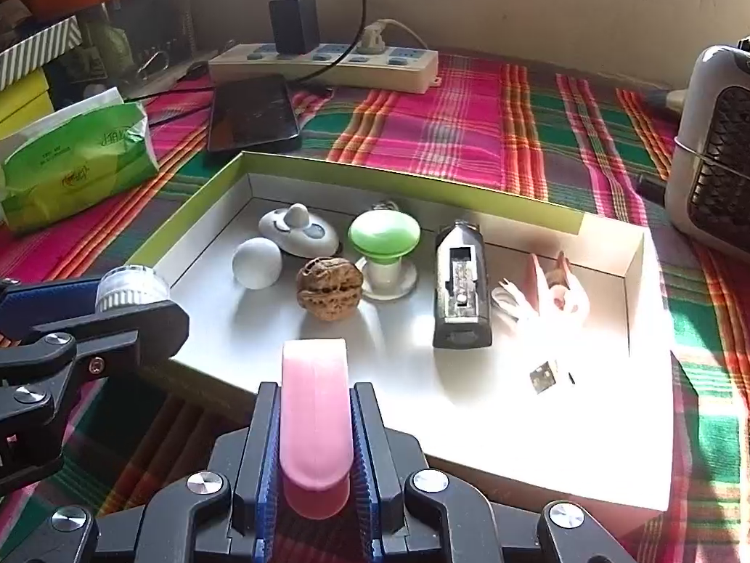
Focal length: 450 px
How far is the walnut from me, looking through this camera, in mm? Number only. 195
Which is nearer to us in this shot, the box at 594,440 or the green-capped knob? box
how far apart the green-capped knob at 384,237 and the box at 594,440
Give it in mm. Number only. 131
